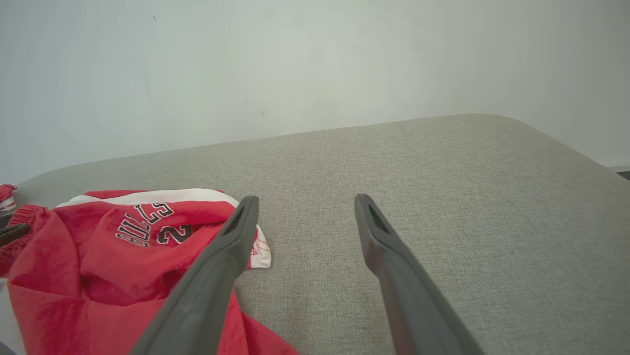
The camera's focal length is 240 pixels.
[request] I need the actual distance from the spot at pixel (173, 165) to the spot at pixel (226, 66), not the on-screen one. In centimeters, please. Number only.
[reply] 30.1
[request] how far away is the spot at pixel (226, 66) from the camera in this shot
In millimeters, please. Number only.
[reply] 565
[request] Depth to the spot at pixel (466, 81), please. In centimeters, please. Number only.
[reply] 56.5
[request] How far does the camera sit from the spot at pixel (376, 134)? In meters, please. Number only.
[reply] 0.397
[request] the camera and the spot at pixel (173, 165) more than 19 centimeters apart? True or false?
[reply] true
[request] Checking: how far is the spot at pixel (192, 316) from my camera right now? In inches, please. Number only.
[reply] 2.3
